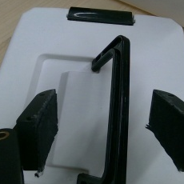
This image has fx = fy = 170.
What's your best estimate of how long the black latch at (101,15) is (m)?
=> Around 0.068 m long.
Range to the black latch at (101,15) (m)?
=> Estimated at 0.181 m.
